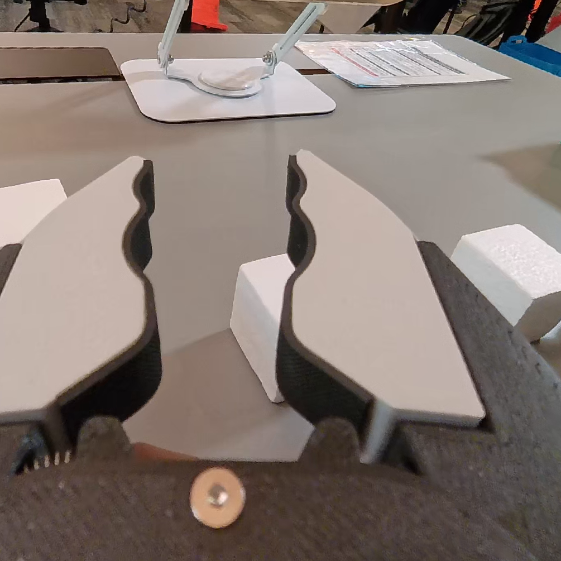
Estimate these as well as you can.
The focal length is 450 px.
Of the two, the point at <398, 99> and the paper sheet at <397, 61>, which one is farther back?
The paper sheet at <397, 61>
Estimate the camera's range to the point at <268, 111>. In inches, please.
17.9 inches
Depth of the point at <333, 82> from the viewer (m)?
0.565 metres
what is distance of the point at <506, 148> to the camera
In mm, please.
498 millimetres
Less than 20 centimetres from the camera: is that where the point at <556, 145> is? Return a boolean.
False
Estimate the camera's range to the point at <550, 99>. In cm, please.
64.8 centimetres
